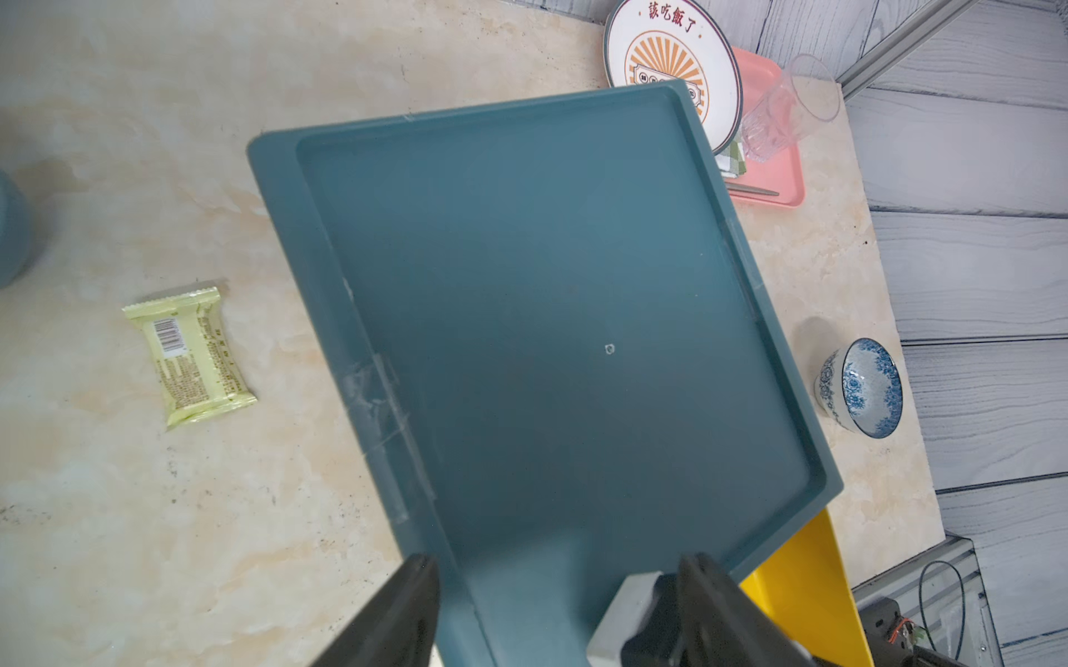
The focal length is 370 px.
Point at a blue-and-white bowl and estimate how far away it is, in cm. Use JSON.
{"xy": [866, 388], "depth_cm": 49.8}
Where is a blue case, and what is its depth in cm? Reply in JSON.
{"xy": [548, 289], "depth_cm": 14.2}
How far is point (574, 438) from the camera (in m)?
0.14
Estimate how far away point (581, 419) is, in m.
0.14
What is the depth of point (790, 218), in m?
0.54
